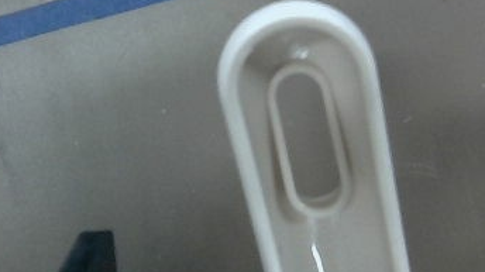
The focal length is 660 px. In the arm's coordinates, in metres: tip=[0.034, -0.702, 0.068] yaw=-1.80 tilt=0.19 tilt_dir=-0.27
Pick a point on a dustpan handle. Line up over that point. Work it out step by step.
Dustpan handle: pixel (315, 164)
Spot straight below the gripper: (299, 186)
Gap right in the picture ≈ 0.005 m
Gap up in the picture ≈ 0.007 m
Picture right, in the arm's axes = (cos(yaw), sin(yaw)) = (cos(-1.80), sin(-1.80)) = (-0.227, -0.974)
Picture up, in the arm's axes = (-sin(yaw), cos(yaw)) = (0.974, -0.227)
Move = gap right × picture right + gap up × picture up = 0.005 × (-0.227, -0.974) + 0.007 × (0.974, -0.227) = (0.006, -0.006) m
Goal = tip + move = (0.034, -0.702) + (0.006, -0.006) = (0.040, -0.708) m
Length of the move = √(0.006² + (-0.006)²) = 0.008 m
Lined up before moving (within 0.02 m)? 0.008 < 0.02, so yes
